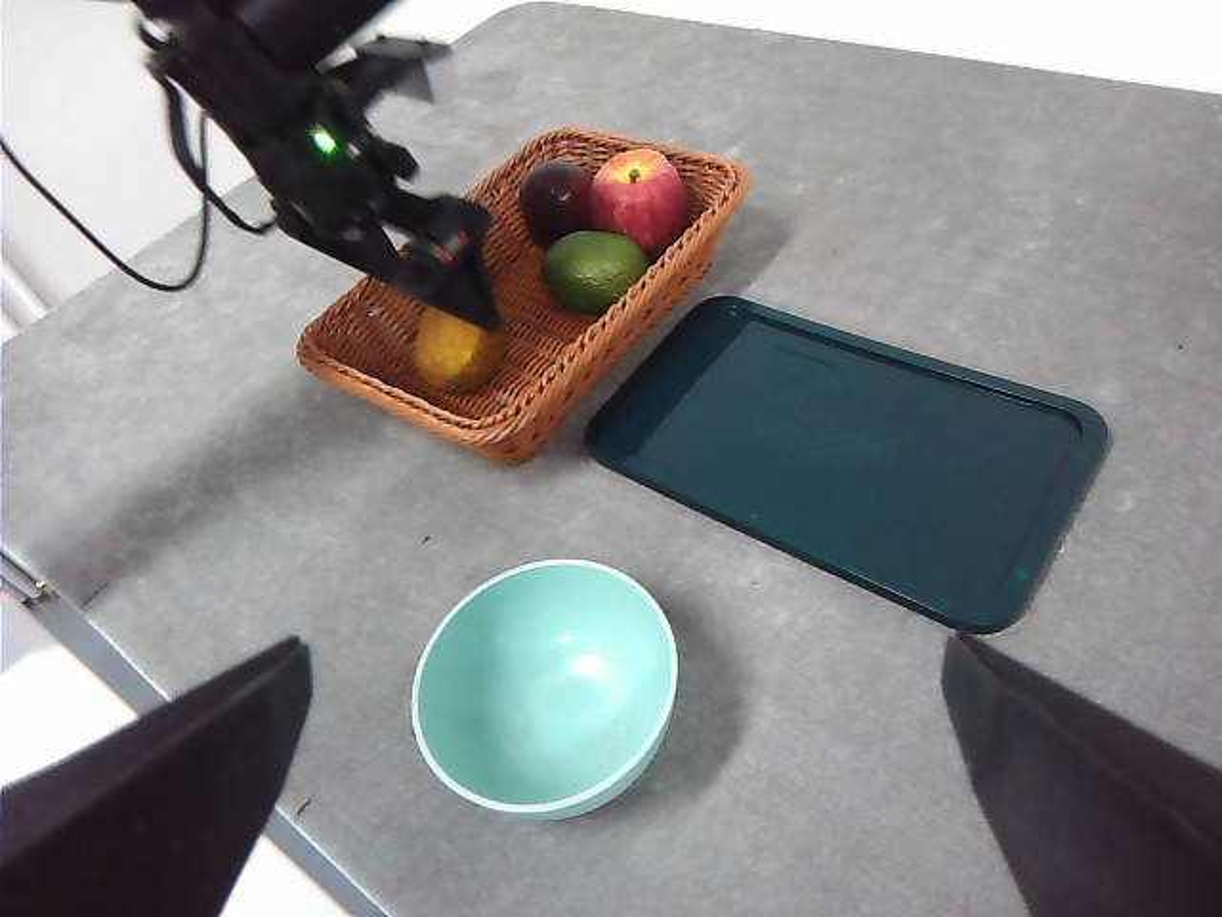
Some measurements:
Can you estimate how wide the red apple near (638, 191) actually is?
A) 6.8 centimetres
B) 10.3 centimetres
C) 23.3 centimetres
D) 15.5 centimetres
A

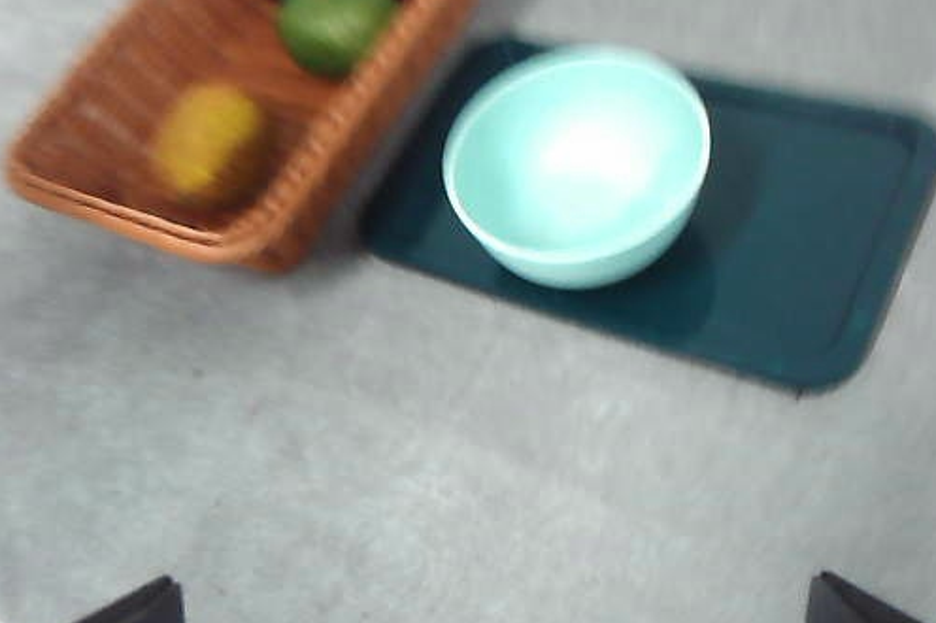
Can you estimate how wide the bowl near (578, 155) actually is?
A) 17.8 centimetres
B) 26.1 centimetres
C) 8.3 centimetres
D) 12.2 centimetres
D

